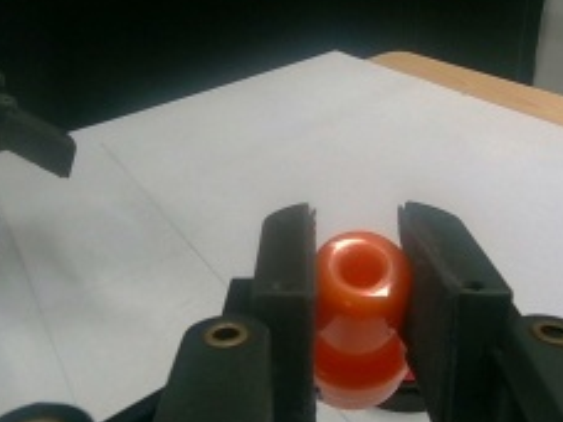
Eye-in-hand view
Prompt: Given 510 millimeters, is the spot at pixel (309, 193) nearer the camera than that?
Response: Yes

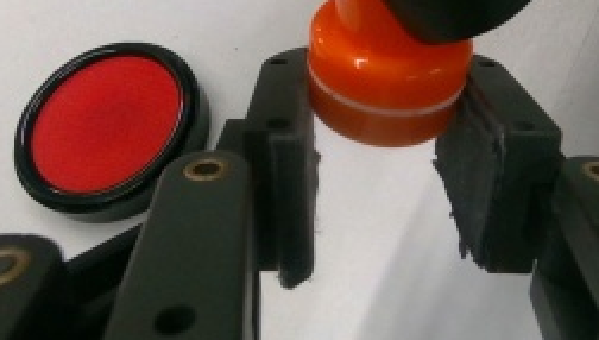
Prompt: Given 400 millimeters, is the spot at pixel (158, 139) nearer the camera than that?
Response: Yes

